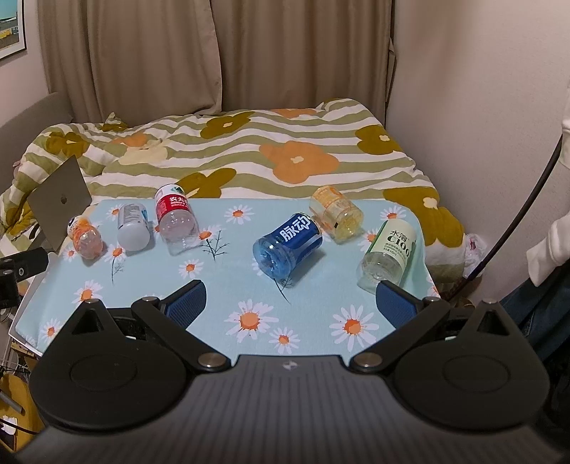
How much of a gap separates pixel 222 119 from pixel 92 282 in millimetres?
1109

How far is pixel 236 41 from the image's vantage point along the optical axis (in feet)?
3.90

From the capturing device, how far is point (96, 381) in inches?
1.55

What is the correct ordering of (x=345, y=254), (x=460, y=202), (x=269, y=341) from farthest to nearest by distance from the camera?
(x=460, y=202) > (x=345, y=254) > (x=269, y=341)

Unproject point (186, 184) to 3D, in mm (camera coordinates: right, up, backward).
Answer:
(-354, 121, -877)

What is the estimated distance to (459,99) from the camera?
2.493 feet

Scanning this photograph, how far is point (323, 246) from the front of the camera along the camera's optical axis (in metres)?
0.42

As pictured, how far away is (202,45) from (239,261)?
1.22m

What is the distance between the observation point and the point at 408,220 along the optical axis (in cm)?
43.7

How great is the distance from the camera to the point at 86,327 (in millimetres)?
65

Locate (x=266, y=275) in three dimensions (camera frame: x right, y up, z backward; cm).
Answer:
(-3.2, -8.1, -37.8)

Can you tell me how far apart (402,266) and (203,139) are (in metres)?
1.07

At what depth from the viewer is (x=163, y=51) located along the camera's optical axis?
1.15 meters

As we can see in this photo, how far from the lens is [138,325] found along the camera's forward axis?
0.07 metres

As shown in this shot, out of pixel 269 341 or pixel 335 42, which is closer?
pixel 269 341

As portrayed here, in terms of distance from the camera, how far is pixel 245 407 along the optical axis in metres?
0.04

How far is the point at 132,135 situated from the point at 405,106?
1388 mm

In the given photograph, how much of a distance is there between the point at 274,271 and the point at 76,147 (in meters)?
1.18

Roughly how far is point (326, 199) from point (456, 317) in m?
0.35

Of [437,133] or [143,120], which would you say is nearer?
[437,133]

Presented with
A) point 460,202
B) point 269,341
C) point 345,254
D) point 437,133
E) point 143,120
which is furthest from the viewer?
point 143,120

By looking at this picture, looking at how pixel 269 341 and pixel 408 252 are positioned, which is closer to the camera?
pixel 269 341

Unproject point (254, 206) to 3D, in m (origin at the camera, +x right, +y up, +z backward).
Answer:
(-0.064, 0.024, -0.494)
